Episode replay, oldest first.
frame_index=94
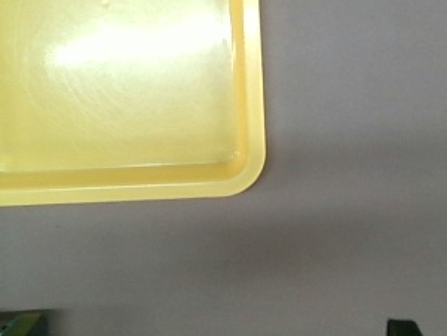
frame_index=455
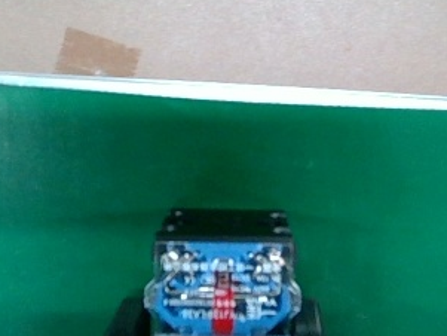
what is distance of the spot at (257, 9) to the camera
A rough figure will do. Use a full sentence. Along the camera's viewing axis, the spot at (257, 9) is 21 cm out.
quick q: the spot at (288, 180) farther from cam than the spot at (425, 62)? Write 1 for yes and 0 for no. 0
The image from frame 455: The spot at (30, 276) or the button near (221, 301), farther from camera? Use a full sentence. Between the button near (221, 301) and the spot at (30, 276), the one that lies farther from the camera is the spot at (30, 276).
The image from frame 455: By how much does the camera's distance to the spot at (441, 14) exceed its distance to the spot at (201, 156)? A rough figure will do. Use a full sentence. Taking the spot at (201, 156) as the reference, the spot at (441, 14) is farther away by 6 cm.
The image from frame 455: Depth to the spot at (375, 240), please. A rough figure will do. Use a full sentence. From the lens, the spot at (375, 240) is about 16 cm away.
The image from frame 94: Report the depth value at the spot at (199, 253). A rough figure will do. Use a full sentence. Relative to the camera, the spot at (199, 253) sits at a depth of 52 cm.
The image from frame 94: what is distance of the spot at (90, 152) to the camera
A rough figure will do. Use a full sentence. Looking through the camera, the spot at (90, 152) is about 51 cm away.
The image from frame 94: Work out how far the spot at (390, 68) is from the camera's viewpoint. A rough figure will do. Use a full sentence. The range from the camera to the spot at (390, 68) is 49 cm.
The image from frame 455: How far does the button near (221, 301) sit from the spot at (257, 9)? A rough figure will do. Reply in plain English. Straight-line distance, the spot at (257, 9) to the button near (221, 301): 12 cm.
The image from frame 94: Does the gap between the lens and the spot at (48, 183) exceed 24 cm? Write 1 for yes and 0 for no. 1
